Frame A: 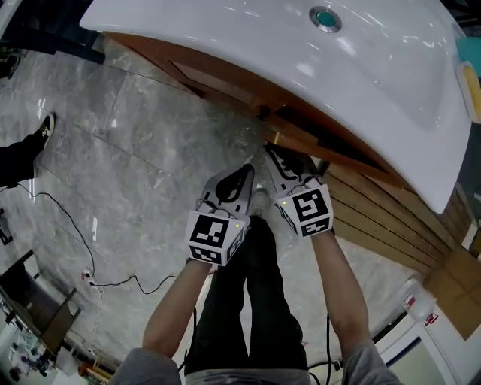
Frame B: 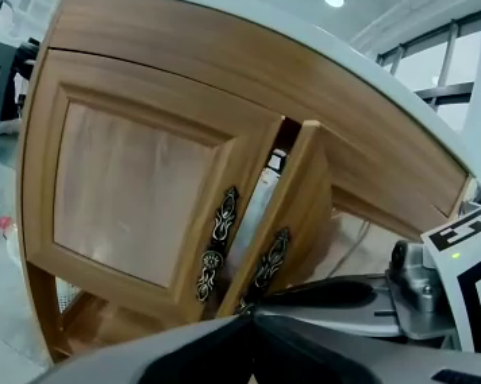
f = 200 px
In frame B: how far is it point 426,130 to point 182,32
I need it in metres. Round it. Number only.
0.28
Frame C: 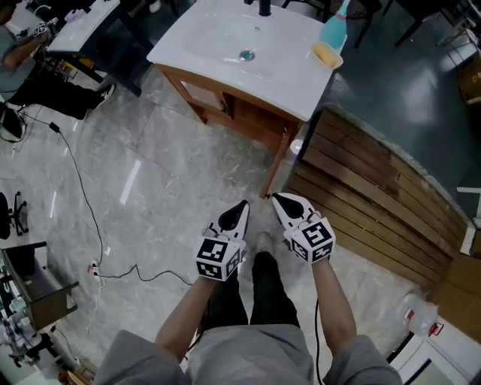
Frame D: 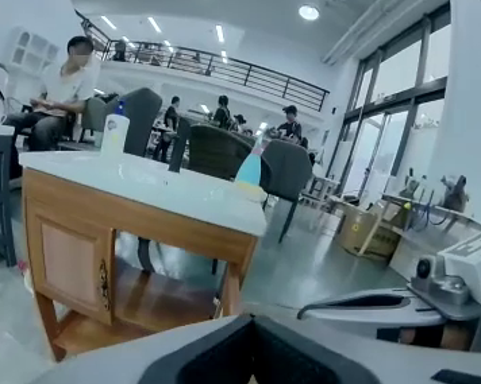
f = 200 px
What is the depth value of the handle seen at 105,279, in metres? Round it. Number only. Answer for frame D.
0.39
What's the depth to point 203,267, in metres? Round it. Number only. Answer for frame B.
0.21
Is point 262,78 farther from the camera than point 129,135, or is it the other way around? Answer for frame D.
point 262,78
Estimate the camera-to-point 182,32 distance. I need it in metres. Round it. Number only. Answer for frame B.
0.16
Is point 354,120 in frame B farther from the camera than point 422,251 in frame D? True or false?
false
